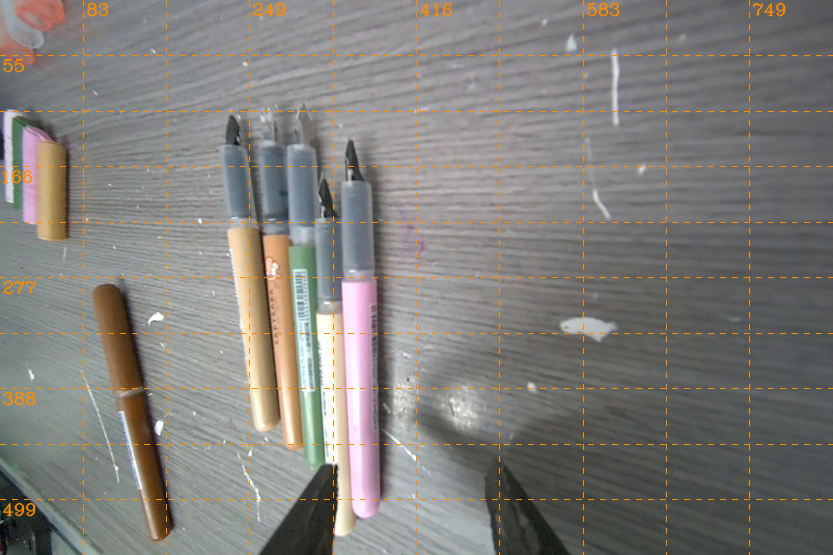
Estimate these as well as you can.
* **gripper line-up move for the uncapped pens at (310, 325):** Left 1.5 inches and up 0.9 inches
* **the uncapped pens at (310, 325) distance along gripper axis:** 1.6 inches
